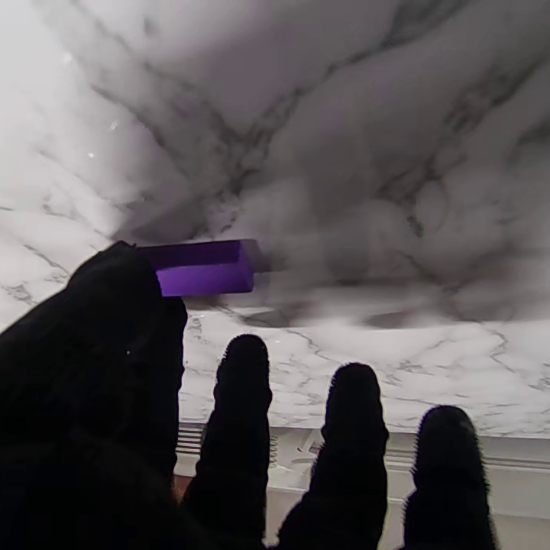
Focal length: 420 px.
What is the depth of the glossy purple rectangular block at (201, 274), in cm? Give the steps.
Actual size ≈ 1.5 cm
Edges: (199, 242), (203, 296)
Apparent size = √((203 − 199)² + (296 − 242)²) = 54 px
Distance = focal length × actual size ÷ apparent size = 420 × 1.5 ÷ 54 = 11.7 cm
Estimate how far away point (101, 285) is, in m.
0.081
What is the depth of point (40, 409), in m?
0.060
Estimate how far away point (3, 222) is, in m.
0.111
